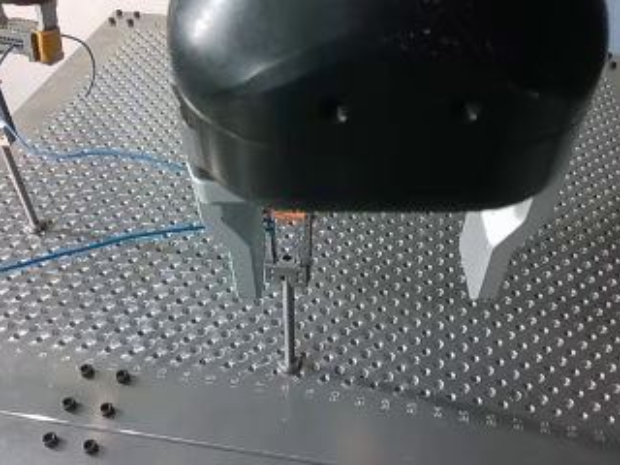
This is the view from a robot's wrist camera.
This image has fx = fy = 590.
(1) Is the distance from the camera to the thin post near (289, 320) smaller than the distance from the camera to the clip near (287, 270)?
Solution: no
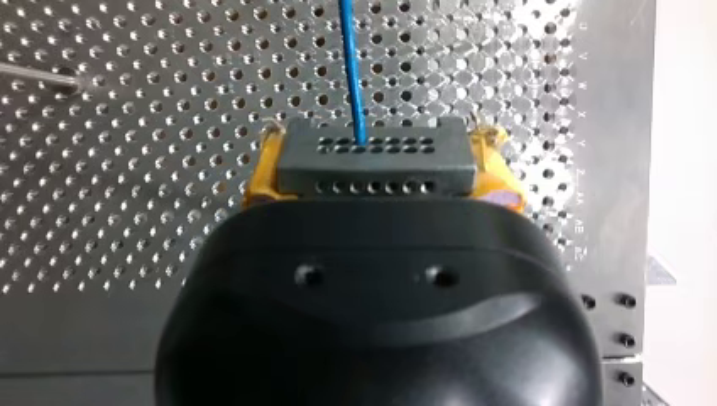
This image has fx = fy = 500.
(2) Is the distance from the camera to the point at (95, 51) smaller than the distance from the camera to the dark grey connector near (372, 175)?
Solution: no
